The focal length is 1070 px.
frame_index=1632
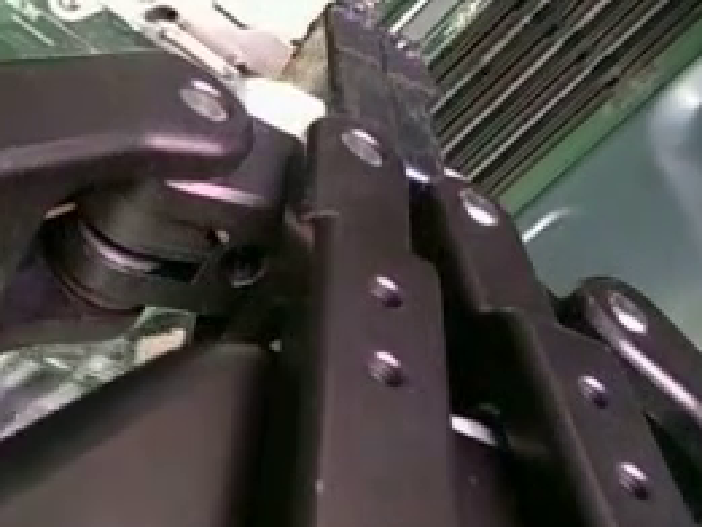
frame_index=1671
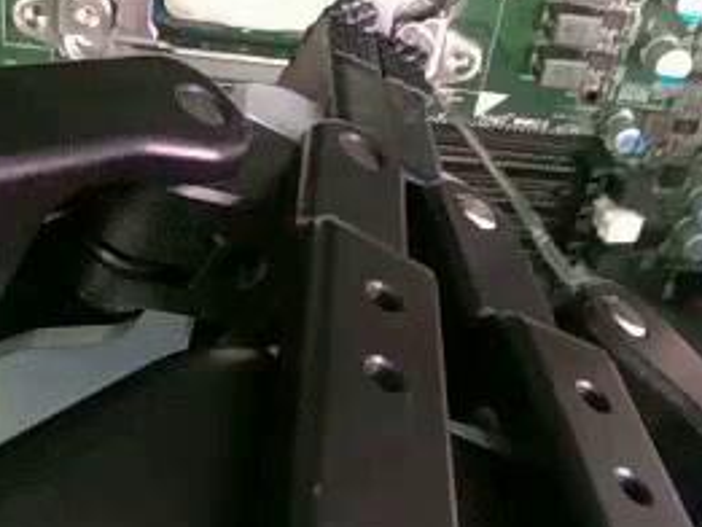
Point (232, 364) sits 8.7 centimetres from the camera.
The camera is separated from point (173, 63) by 11.3 centimetres.
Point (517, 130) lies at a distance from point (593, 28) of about 2.9 centimetres.
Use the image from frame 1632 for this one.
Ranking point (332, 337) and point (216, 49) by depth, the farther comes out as point (216, 49).
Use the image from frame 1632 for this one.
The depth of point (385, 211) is 10.7 centimetres.
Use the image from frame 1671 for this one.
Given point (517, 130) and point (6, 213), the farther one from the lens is point (517, 130).
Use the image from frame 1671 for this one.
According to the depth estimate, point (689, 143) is 25.5 centimetres from the camera.
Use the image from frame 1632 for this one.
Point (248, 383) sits 8.6 centimetres from the camera.
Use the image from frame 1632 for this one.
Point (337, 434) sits 7.4 centimetres from the camera.
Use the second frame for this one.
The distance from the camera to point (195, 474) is 7.6 centimetres.
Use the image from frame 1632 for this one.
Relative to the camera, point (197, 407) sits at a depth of 8.1 centimetres.
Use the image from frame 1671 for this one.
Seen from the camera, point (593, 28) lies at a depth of 23.5 centimetres.
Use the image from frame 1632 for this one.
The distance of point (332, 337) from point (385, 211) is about 2.6 centimetres.
